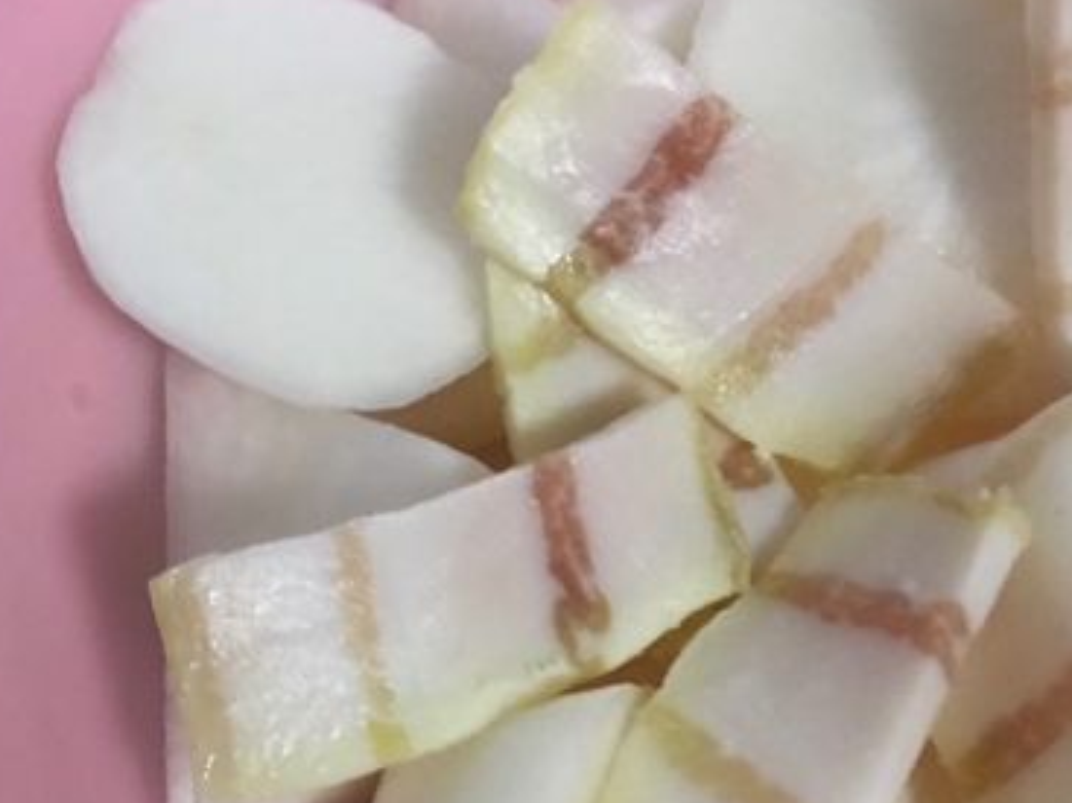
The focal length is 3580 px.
Check whether the sliced white radish at (439, 611) measures more than 5 cm from side to side.
no
Let me know the length of the sliced white radish at (439, 611). Reply in plain English.
6 cm.
